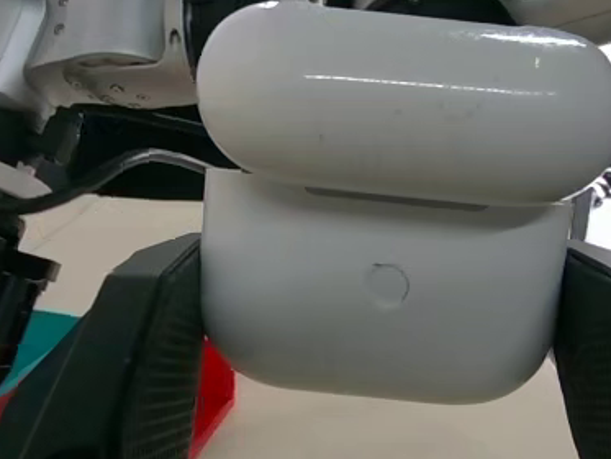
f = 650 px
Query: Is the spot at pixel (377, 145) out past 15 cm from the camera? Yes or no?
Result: No
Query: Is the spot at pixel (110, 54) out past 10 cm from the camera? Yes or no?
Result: Yes
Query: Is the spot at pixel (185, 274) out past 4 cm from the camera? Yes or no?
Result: Yes
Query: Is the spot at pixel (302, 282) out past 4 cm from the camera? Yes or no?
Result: Yes
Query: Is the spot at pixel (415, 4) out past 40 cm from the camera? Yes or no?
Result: No
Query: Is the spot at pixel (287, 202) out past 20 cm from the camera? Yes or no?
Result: No
